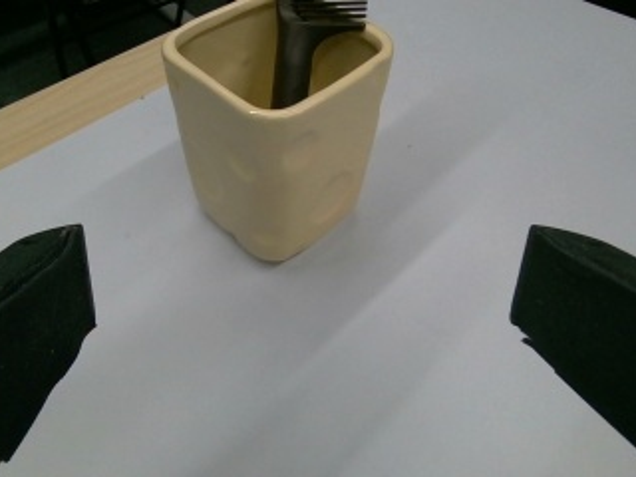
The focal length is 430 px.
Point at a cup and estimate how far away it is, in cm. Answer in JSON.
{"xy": [281, 140], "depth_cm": 16.6}
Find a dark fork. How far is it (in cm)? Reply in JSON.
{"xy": [311, 40], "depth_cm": 20.2}
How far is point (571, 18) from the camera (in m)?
0.404
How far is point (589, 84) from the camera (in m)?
0.347
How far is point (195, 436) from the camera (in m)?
0.197
